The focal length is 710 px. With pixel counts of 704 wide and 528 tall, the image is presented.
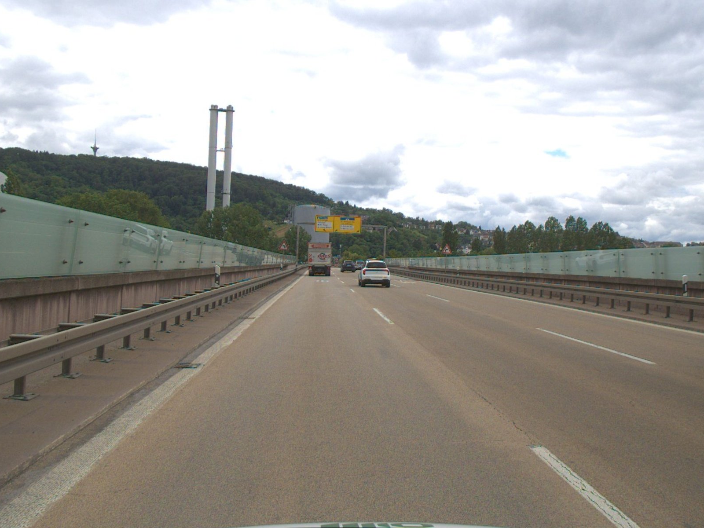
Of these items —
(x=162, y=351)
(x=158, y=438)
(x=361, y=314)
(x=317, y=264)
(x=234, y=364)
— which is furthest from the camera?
(x=317, y=264)

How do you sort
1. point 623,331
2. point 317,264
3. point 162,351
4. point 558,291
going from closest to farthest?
1. point 162,351
2. point 623,331
3. point 558,291
4. point 317,264

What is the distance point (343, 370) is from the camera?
10.3 meters

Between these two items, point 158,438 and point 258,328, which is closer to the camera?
point 158,438

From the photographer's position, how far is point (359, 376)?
968cm

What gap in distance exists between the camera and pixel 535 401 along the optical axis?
8.12 m

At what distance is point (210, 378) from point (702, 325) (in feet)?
45.8

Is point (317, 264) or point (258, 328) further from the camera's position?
point (317, 264)

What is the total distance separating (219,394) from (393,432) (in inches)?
100

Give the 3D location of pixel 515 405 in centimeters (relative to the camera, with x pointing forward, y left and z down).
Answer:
(780, -178, 148)

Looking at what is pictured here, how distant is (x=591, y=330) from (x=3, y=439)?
47.6 ft

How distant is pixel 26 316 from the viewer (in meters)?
9.42

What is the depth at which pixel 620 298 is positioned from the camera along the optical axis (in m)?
23.7

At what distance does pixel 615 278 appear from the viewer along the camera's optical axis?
27.0 meters

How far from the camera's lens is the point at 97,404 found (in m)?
7.16

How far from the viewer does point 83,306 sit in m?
11.7

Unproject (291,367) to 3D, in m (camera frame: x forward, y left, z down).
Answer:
(10.49, 0.89, 1.45)

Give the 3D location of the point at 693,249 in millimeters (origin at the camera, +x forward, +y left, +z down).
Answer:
(21427, -10223, -427)

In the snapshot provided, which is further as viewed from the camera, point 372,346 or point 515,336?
point 515,336

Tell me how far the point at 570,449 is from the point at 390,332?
1015 cm

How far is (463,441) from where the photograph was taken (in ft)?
20.5

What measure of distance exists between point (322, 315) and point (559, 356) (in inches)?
378

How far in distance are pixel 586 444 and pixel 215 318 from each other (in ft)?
42.8
